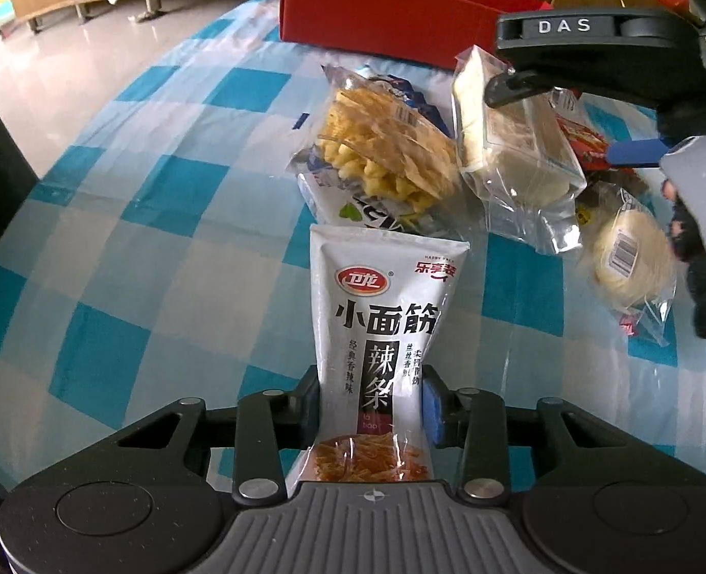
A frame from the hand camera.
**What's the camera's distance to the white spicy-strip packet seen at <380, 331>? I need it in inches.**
about 5.7 in

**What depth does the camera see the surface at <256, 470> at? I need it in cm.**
about 6.7 cm

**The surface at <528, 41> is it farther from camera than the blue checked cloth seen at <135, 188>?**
no

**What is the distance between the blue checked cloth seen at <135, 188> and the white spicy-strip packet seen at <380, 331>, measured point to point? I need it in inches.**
about 7.2 in

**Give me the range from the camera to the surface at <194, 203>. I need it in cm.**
about 21.0 cm

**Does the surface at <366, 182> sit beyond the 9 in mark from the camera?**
no

